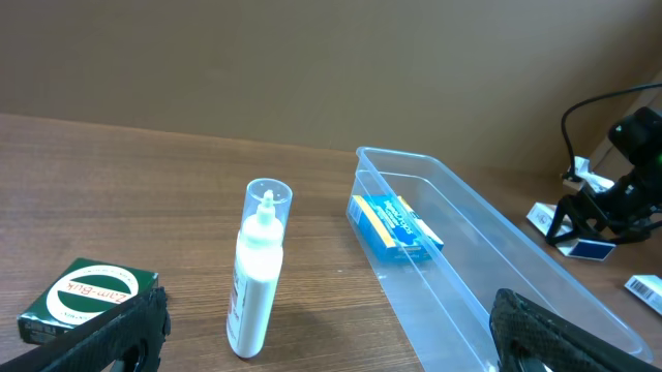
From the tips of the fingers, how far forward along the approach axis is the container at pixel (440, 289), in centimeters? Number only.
13.7
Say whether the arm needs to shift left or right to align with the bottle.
left
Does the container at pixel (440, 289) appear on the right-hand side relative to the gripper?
Yes
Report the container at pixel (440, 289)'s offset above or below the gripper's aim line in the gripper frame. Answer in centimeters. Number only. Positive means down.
12.3
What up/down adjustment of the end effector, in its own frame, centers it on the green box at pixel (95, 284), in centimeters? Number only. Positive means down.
10.6
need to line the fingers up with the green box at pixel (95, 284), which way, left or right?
left
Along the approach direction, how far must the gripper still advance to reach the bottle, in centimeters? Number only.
10.2
